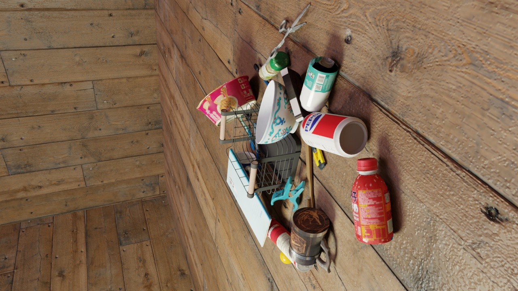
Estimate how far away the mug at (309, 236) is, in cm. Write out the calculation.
Edges: (306, 207), (306, 271)
Real size across the line of sight ≈ 14.2 cm
Size in the image = 271 - 207 = 64 px
Focal length ≈ 370 px
Depth = focal length · real size / size in the image = 370 · 14.2 / 64 = 82.1 cm
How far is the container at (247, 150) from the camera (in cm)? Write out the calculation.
Edges: (258, 104), (258, 192)
Real size across the line of sight ≈ 23.2 cm
Size in the image = 192 - 104 = 88 px
Depth = focal length · real size / size in the image = 370 · 23.2 / 88 = 97.5 cm
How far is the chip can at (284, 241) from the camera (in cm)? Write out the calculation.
Edges: (270, 224), (309, 270)
Real size across the line of sight ≈ 16.0 cm
Size in the image = √((309 - 270)² + (270 - 224)²) = 60 px
Depth = focal length · real size / size in the image = 370 · 16.0 / 60 = 98.7 cm
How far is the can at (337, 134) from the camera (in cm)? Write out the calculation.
Edges: (301, 122), (366, 142)
Real size across the line of sight ≈ 12.6 cm
Size in the image = √((366 - 301)² + (142 - 122)²) = 68 px
Depth = focal length · real size / size in the image = 370 · 12.6 / 68 = 68.6 cm
